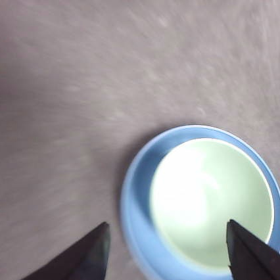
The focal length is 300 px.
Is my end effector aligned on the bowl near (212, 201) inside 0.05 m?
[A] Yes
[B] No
[B]
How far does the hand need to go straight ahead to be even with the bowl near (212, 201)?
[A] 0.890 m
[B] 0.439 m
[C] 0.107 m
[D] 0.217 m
[D]
